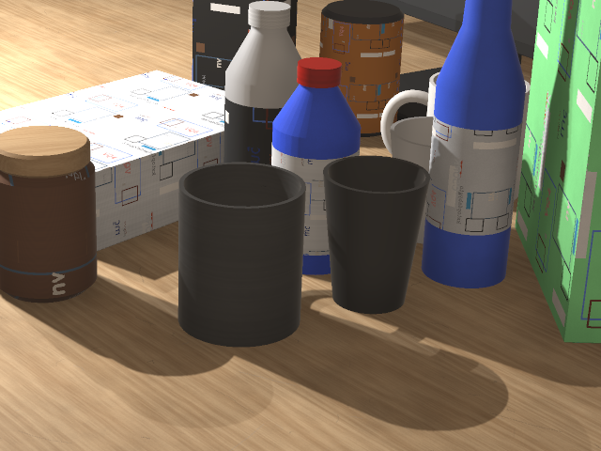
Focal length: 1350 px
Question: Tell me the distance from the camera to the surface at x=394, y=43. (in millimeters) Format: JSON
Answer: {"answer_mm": 1193}

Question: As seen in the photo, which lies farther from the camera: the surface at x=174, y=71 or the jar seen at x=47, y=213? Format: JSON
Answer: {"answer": "surface at x=174, y=71"}

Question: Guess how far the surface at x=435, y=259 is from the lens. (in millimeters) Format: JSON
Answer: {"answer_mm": 936}

